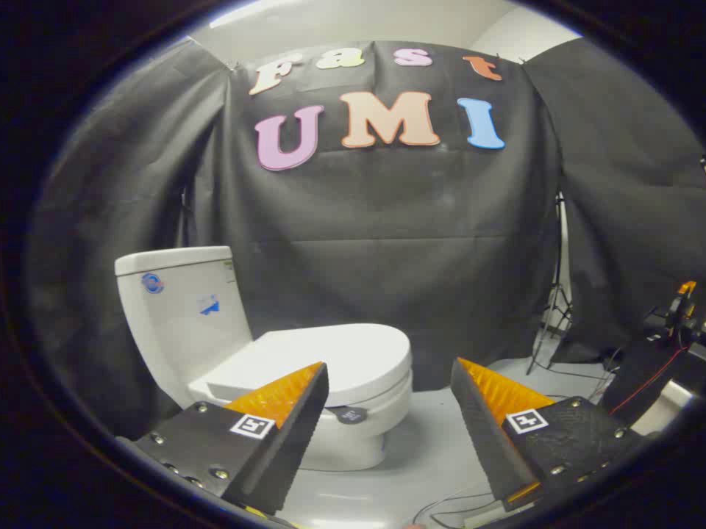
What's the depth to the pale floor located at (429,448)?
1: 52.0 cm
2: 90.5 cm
1
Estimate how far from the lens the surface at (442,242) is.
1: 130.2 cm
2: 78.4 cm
2
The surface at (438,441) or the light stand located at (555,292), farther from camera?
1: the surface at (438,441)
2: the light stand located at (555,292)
2
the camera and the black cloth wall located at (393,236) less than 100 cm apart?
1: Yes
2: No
1
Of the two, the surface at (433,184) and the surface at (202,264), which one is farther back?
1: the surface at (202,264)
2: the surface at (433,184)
2
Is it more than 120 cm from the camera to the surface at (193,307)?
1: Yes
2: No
2
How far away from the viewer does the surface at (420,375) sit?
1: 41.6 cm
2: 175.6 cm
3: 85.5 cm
3
